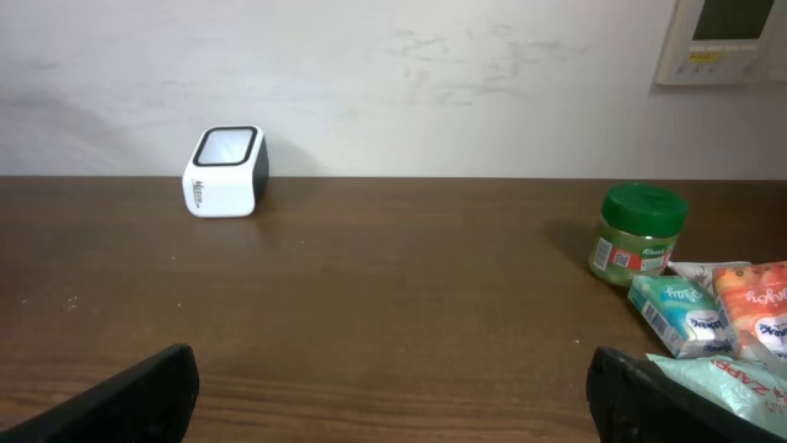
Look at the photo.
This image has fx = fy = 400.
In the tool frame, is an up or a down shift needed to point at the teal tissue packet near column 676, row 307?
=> You'd move down.
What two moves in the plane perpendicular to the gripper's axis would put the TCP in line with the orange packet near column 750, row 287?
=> It's 0.262 m right and 0.093 m down in the gripper's frame.
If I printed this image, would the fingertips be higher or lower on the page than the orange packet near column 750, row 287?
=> The fingertips are lower in the image.
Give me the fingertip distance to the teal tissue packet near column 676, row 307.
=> Roughly 0.310 m.
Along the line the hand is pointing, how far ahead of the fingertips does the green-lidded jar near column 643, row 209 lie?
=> Approx. 0.251 m.
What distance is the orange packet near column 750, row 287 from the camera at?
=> Looks like 0.288 m.
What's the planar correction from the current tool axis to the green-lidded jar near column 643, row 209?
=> You'd move 0.221 m right and 0.065 m down.
